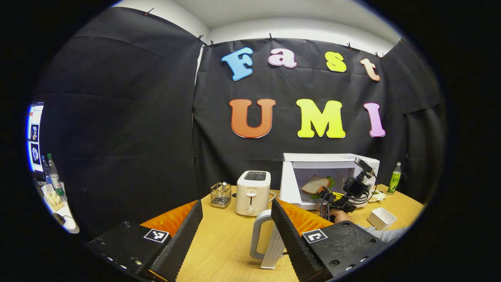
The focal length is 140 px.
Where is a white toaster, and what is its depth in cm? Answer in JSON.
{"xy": [253, 182], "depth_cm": 44.2}
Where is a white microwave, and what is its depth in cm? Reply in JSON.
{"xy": [304, 166], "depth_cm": 41.2}
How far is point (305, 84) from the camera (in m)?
0.823
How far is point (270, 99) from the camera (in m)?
0.869
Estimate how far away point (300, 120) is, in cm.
83.1
